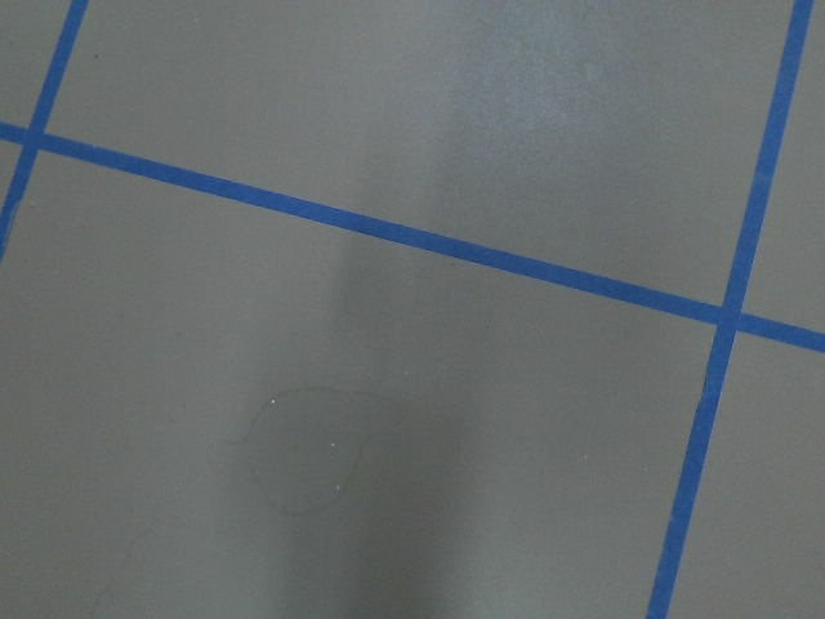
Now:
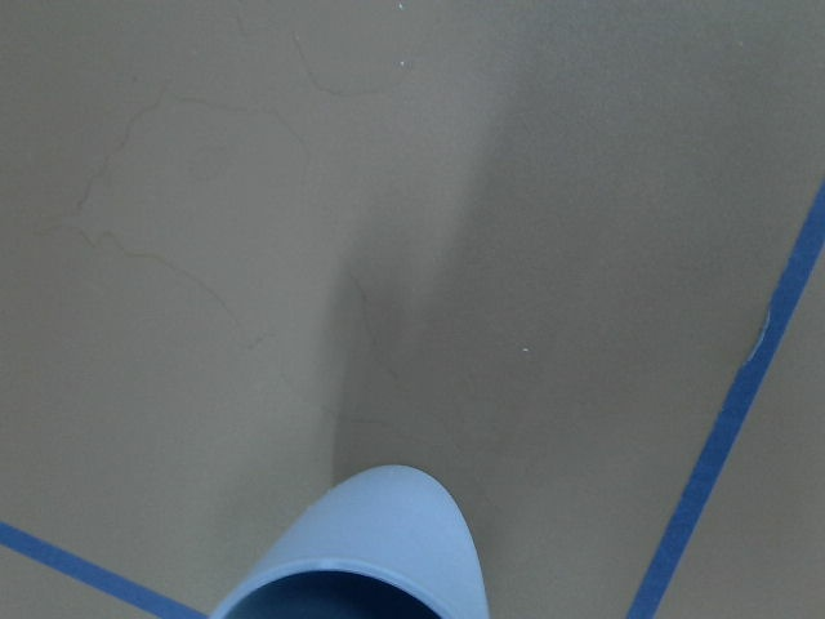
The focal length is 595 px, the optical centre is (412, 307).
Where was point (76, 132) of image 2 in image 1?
[83, 557]
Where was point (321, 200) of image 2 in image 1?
[282, 599]
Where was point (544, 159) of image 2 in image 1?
[449, 553]
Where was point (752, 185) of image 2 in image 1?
[605, 561]
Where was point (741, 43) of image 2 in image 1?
[581, 456]
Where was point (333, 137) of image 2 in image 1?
[287, 548]
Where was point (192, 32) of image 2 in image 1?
[172, 475]
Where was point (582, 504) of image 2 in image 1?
out of view
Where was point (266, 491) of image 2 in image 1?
out of view
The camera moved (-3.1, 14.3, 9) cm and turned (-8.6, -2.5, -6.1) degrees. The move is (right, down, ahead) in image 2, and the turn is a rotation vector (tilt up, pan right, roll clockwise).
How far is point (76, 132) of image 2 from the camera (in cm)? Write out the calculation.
In image 1: (83, 557)
Lens distortion: small
Without the rotation = (83, 557) rotated by (8.6, 2.5, 6.1) degrees = (111, 421)
Disparity in y = 421 − 132 = 289 px
Pixels from centre = 421 − 307 = 114 px
Depth = (focal length × move down − pixels from centre × move ahead) / disparity = (595 × 14.3 − 114 × 9) / 289 = (8508.5 − 1026) / 289 = 7482.5 / 289 = 25.9 cm
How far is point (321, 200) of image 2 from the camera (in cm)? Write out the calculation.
In image 1: (282, 599)
Lens distortion: small
Without the rotation = (282, 599) rotated by (8.6, 2.5, 6.1) degrees = (292, 480)
Disparity in y = 480 − 200 = 280 px
Pixels from centre = 480 − 307 = 173 px
Depth = (focal length × move down − pixels from centre × move ahead) / disparity = (595 × 14.3 − 173 × 9) / 280 = (8508.5 − 1557) / 280 = 6951.5 / 280 = 24.8 cm
